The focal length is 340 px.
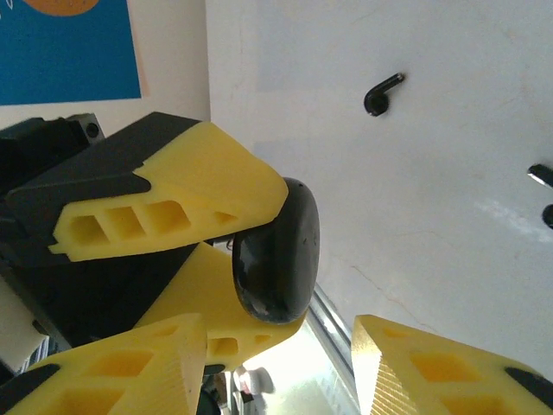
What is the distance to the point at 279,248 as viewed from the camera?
0.302 feet

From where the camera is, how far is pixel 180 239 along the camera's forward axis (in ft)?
0.304

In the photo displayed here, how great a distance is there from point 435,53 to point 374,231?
5.03 inches

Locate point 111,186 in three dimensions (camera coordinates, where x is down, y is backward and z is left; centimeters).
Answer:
(-0.5, -8.4, 4.0)

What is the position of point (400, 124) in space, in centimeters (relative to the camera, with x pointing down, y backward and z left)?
(-5.2, -21.5, -8.1)

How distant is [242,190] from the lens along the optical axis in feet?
0.302

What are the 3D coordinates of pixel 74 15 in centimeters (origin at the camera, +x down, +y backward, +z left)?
(-33.2, -58.3, 34.6)

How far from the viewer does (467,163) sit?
0.175 meters

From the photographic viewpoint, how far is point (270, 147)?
0.427m

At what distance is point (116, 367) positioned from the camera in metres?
0.072

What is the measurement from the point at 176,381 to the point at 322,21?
0.283 m

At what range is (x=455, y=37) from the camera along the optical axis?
0.169m

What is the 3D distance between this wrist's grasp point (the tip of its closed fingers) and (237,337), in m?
0.030

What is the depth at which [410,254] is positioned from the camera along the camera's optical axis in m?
0.226

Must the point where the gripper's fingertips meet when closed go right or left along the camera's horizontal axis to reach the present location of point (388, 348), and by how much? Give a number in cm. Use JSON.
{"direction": "right", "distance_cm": 2.2}

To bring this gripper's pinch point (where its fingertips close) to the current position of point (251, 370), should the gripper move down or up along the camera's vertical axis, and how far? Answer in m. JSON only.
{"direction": "down", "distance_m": 0.294}

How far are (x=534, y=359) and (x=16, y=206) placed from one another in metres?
0.219

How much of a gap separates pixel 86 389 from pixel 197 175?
5.2cm

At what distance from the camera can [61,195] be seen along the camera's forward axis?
8.6 cm

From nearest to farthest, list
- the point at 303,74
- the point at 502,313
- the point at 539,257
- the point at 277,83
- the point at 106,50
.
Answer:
the point at 539,257, the point at 502,313, the point at 303,74, the point at 277,83, the point at 106,50

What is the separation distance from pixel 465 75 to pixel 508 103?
0.089 ft

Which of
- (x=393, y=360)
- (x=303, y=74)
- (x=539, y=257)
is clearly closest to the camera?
(x=393, y=360)

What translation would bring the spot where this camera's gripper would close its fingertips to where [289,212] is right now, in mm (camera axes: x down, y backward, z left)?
(-32, -3, -3)

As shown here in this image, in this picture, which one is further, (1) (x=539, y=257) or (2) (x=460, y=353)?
(1) (x=539, y=257)

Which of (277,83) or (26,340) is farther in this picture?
(277,83)

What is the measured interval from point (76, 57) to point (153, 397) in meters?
0.719
